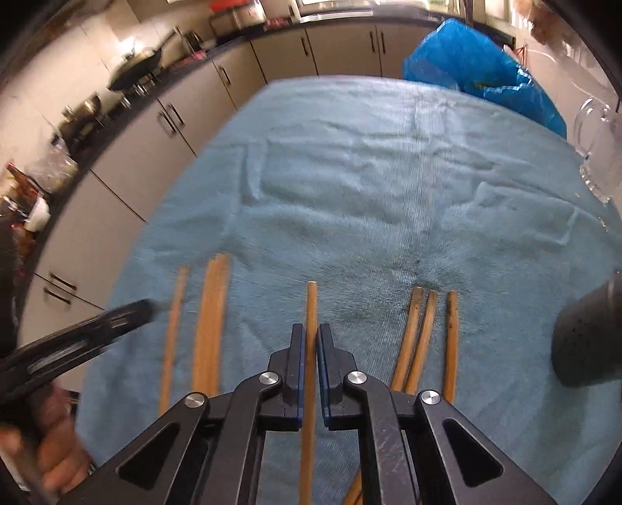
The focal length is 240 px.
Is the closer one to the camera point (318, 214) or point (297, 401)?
point (297, 401)

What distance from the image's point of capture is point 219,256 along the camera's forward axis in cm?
19.8

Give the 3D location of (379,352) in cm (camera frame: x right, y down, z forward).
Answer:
(4.6, 5.3, 14.0)

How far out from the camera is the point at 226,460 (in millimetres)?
43

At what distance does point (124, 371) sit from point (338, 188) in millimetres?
271

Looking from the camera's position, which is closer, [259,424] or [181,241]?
[259,424]

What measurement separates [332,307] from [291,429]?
0.328ft

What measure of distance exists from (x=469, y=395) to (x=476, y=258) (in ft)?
0.328

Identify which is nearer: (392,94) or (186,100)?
(392,94)

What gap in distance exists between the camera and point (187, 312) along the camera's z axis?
0.182 m

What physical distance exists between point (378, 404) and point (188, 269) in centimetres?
19.4

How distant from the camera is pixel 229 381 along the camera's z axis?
0.150m

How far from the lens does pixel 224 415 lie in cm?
6.2

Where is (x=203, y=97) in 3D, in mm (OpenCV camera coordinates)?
(-480, -797, 819)

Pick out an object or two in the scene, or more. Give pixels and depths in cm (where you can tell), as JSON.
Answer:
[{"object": "blue plastic bag", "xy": [478, 70]}, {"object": "clear glass jug", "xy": [599, 152]}, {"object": "single chopstick", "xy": [311, 307]}, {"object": "dark holder", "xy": [587, 342]}, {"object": "cloth", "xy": [389, 194], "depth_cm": 19.0}]

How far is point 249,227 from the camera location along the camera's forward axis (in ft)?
0.674

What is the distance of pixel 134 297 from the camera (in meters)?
0.202

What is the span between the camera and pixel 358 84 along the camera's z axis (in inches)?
11.82
